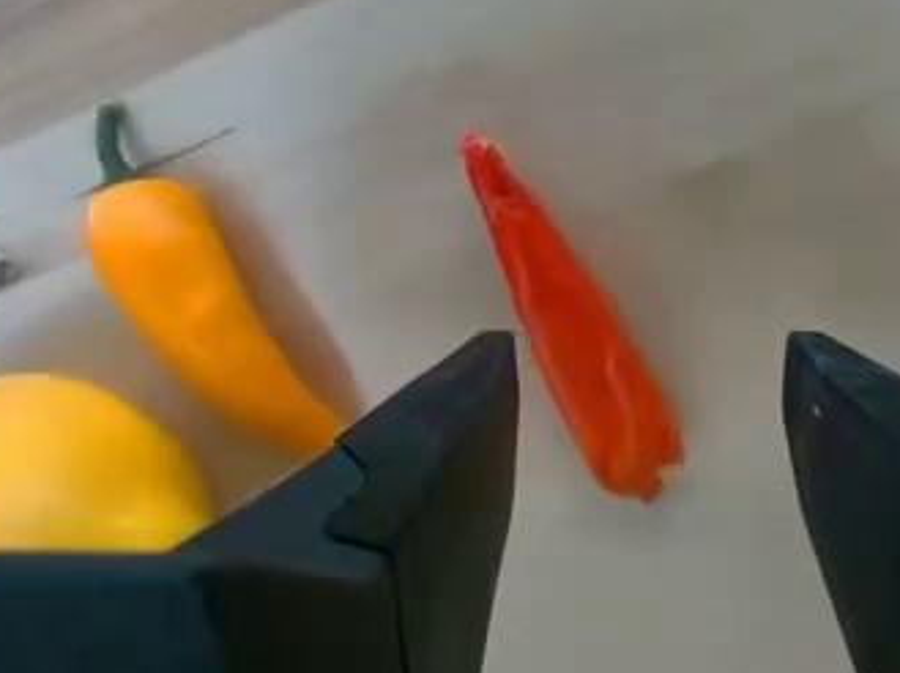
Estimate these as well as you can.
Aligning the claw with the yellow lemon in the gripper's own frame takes 8 cm left and 1 cm down.
